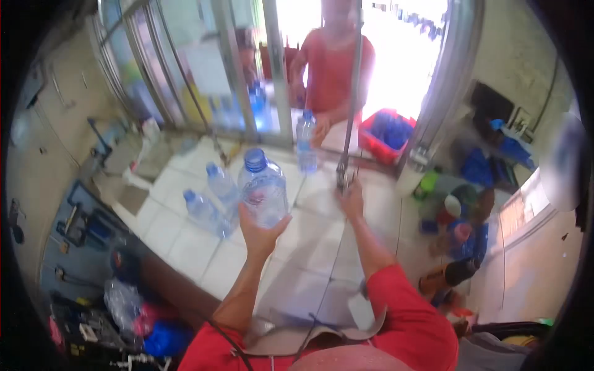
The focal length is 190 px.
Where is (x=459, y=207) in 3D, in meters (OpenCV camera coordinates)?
(0.602, 0.094, 0.516)

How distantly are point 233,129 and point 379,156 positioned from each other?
0.70 meters

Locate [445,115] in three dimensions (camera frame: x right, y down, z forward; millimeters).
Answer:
(445, -203, 418)

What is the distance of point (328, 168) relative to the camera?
2.590 feet

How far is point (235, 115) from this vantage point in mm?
851

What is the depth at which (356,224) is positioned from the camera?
1.893ft

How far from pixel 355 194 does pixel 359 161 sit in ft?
0.72

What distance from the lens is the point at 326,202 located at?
68.3cm

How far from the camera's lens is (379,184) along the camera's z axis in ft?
2.28

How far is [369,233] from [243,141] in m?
0.70

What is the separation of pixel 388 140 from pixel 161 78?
1201mm

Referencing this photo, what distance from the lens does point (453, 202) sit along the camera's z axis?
0.52 metres

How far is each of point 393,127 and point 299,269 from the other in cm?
70.1

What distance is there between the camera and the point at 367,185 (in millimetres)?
703

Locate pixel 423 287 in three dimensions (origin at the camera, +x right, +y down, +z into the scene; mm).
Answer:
(385, 324, 426)

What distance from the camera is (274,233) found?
0.36m

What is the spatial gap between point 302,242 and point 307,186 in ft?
0.78

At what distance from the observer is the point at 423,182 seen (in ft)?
1.93
